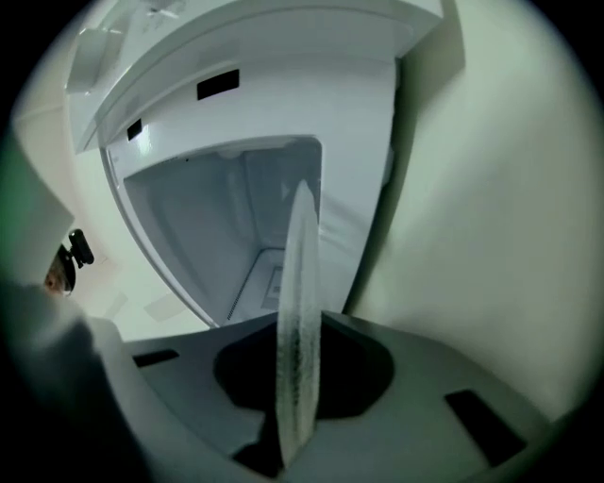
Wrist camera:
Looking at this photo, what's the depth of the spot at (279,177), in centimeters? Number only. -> 30.4
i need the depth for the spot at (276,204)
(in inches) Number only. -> 13.7
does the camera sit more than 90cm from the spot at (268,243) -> No.
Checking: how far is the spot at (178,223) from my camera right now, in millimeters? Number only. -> 139
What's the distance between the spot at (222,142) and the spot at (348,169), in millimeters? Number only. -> 67
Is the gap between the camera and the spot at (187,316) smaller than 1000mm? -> Yes.
